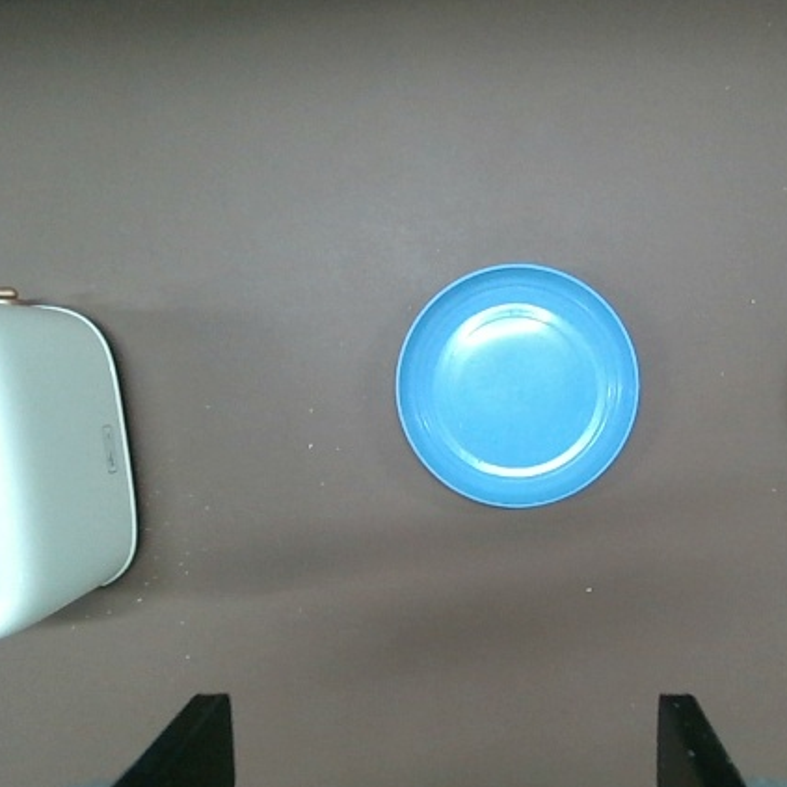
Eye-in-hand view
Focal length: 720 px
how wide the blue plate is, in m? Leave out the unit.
0.197

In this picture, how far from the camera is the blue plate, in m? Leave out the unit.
0.603

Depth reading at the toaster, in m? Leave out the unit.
0.447

